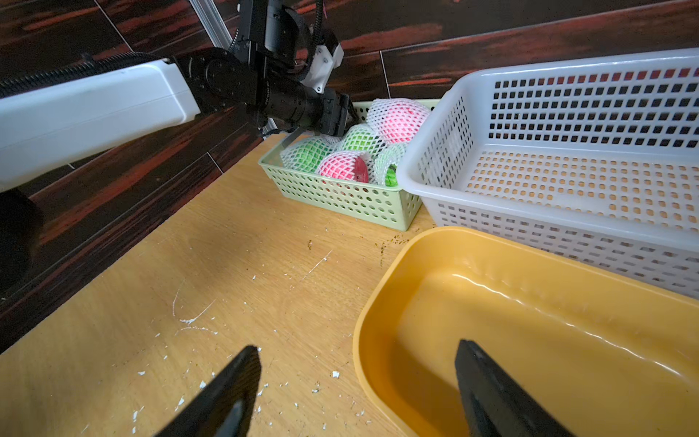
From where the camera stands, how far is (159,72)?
0.789 ft

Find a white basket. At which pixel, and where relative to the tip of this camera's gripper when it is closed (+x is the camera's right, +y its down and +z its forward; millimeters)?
[529,231], offset (157, -38, 124)

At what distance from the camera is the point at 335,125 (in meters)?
0.42

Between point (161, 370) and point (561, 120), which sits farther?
point (561, 120)

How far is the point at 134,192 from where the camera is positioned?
0.59 metres

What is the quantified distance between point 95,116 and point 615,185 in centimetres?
55.1

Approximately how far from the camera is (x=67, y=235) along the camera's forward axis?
519 millimetres

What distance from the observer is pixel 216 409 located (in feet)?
0.23

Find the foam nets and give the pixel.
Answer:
[305,153]

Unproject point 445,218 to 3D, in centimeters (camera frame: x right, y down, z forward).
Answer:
(10.1, 0.2, 27.1)

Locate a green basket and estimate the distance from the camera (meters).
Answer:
(351,200), 0.353 meters

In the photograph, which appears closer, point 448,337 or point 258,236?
point 448,337

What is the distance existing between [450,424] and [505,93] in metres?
0.39

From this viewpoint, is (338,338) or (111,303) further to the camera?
(111,303)

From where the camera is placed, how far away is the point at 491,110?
0.38 metres

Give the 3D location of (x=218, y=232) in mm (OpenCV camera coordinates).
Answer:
(-267, 30, 481)

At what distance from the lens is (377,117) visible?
16.21 inches

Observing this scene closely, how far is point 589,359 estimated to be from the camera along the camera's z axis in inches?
7.76

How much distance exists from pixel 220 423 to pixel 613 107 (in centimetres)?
46.6

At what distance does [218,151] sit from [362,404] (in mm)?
727
